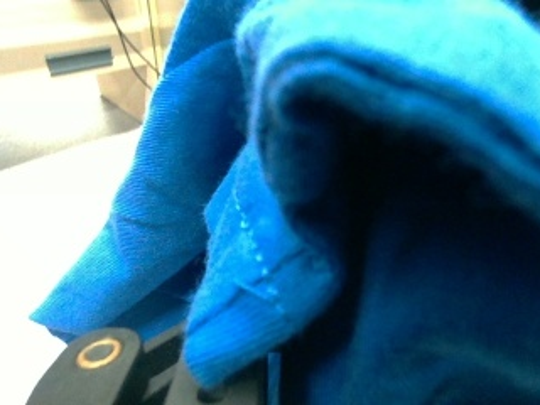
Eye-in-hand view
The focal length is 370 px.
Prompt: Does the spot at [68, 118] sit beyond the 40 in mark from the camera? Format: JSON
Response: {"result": true}

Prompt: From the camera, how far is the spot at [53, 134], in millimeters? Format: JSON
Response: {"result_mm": 1456}

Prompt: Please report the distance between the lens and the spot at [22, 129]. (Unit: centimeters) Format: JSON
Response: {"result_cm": 148.6}

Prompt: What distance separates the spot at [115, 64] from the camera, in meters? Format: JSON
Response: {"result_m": 1.335}

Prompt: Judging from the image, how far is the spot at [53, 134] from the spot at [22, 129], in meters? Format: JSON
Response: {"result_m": 0.137}

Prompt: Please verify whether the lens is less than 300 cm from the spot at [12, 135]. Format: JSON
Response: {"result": true}

